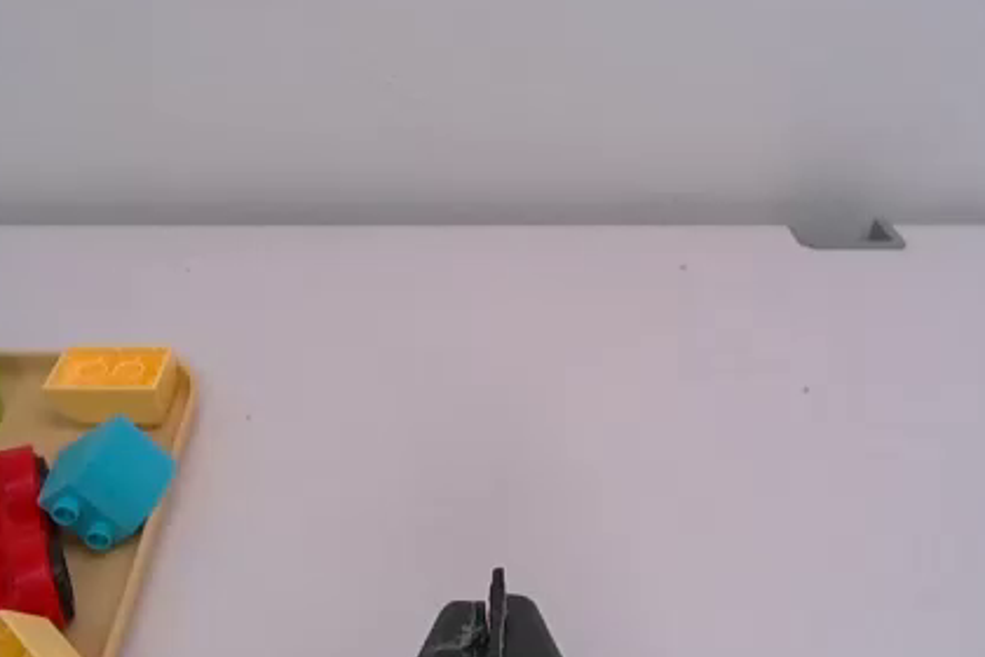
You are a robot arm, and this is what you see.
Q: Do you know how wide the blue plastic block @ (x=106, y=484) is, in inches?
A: About 1.7 inches.
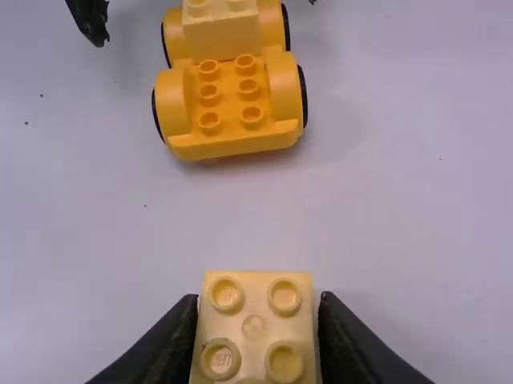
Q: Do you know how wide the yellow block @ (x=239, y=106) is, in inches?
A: About 2.2 inches.
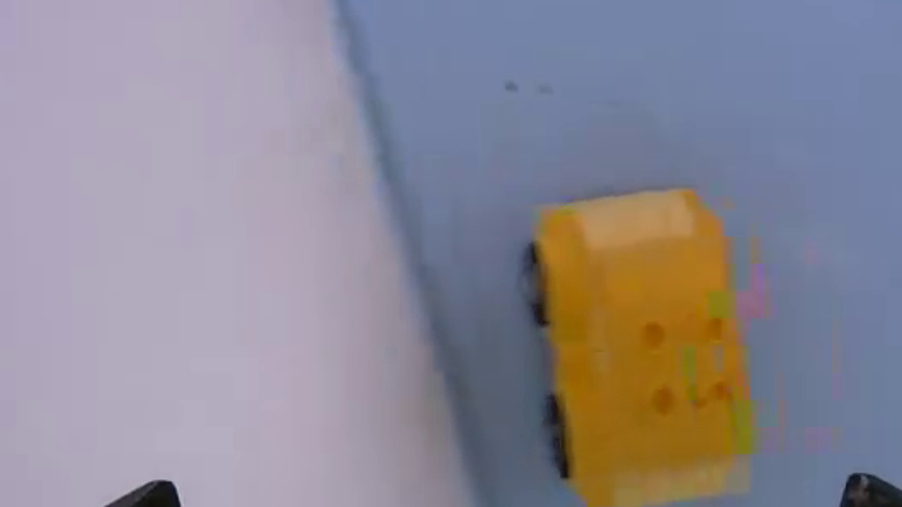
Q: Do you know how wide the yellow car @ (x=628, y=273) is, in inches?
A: About 2.2 inches.
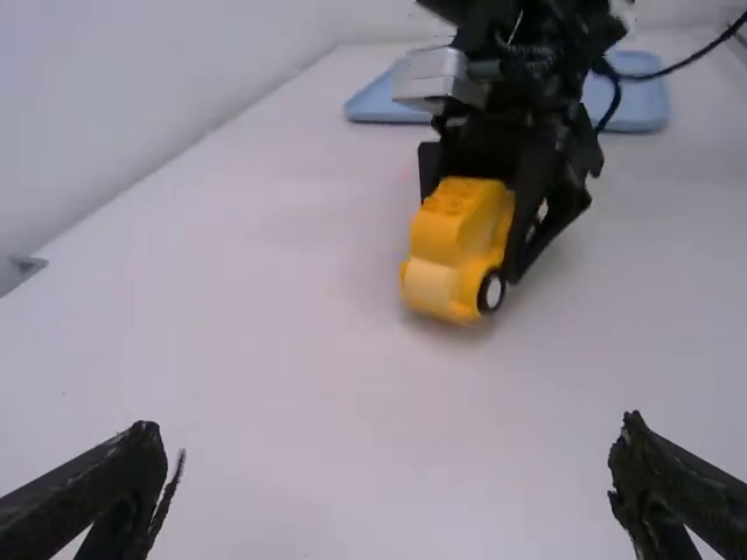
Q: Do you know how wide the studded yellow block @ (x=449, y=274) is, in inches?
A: About 2.1 inches.
